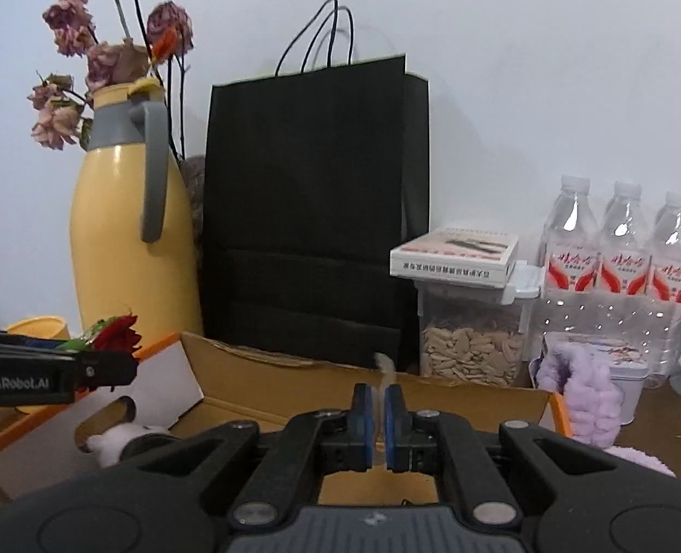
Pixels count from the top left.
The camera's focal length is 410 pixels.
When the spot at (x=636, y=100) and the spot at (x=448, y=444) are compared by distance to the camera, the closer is the spot at (x=448, y=444).
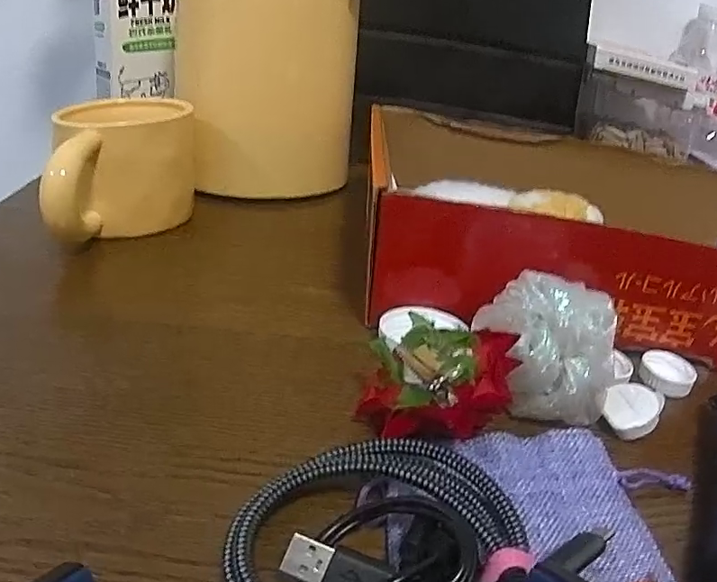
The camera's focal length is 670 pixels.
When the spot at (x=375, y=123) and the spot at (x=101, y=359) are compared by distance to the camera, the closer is the spot at (x=101, y=359).
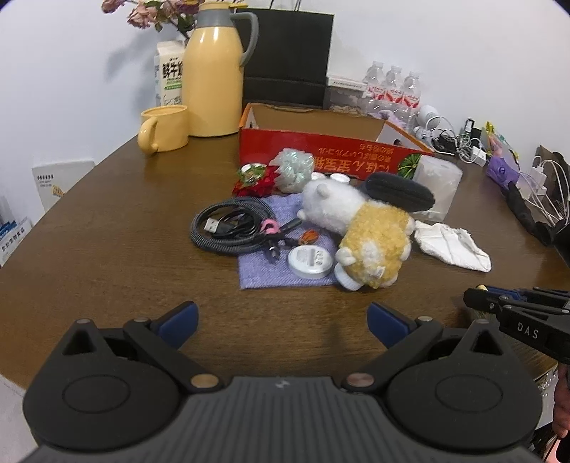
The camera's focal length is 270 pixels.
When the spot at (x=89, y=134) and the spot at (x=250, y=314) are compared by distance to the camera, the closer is the spot at (x=250, y=314).
